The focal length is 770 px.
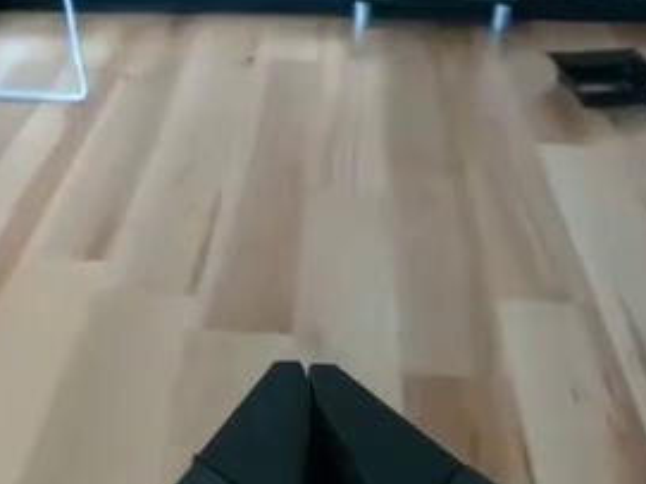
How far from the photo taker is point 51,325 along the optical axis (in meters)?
0.329

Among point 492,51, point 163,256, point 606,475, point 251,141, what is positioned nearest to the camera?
point 606,475

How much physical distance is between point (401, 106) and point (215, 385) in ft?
0.874

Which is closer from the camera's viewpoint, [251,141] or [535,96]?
[251,141]

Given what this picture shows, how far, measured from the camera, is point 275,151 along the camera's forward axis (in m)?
0.457

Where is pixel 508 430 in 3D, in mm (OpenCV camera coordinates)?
(69, 71, 295)

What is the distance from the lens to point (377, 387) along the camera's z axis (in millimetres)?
309

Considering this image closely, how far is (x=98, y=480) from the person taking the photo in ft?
0.871

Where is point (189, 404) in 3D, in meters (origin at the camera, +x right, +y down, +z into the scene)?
(-0.053, 0.063, 0.297)

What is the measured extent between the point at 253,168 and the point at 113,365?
16.6 centimetres

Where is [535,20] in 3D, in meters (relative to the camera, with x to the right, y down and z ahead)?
(0.164, -0.173, 0.631)

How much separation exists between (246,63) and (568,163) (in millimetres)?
233

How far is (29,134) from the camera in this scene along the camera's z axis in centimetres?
46.6

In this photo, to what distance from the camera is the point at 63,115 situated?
0.484m

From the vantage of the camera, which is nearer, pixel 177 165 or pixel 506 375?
pixel 506 375

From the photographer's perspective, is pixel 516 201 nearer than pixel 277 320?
No

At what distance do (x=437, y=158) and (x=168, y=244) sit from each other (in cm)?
16.9

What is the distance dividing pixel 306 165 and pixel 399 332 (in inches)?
5.64

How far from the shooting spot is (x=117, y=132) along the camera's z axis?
1.540 ft

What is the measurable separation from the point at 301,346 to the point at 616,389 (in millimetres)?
126

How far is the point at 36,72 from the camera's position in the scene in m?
0.536

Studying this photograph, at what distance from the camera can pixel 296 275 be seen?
0.366 m

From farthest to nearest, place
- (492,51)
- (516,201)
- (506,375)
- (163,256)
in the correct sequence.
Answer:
(492,51) → (516,201) → (163,256) → (506,375)
